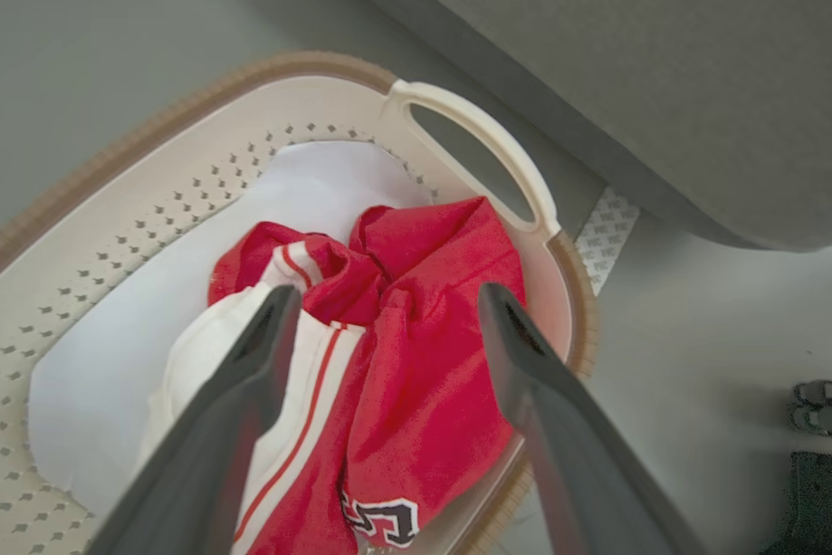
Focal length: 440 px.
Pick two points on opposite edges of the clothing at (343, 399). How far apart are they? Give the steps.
Physical span ≈ 14.8 cm
Edges: (321, 235), (362, 534)
Apparent span = √((362 − 321)² + (534 − 235)²) = 302 px
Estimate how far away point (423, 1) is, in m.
0.317
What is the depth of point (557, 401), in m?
0.074
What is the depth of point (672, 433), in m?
0.380
